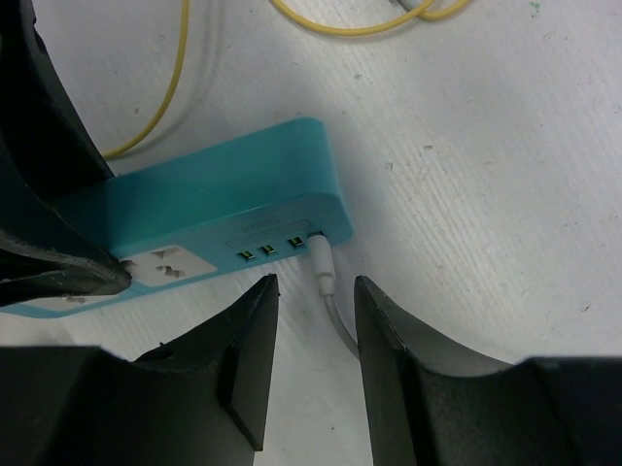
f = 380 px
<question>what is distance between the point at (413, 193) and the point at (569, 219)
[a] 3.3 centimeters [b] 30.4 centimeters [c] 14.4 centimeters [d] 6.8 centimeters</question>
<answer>d</answer>
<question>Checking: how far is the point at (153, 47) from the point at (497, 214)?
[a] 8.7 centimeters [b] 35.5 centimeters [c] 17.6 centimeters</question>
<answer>c</answer>
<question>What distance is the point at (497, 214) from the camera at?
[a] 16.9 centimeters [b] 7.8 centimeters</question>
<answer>a</answer>
